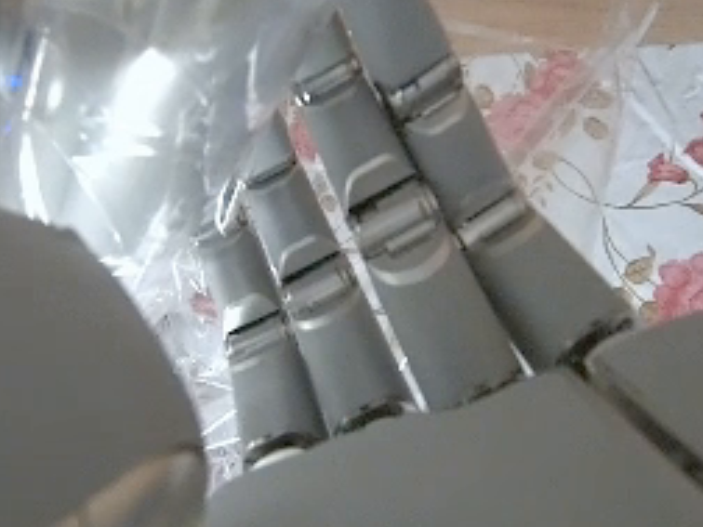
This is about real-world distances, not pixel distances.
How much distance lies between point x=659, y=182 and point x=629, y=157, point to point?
0.03 m
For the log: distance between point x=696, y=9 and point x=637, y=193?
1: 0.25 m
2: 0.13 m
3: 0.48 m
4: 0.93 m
2
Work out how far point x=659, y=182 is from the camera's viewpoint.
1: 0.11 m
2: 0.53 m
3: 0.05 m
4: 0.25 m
2
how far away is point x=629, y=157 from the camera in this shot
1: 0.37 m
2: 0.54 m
2
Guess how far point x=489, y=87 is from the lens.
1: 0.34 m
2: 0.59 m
2
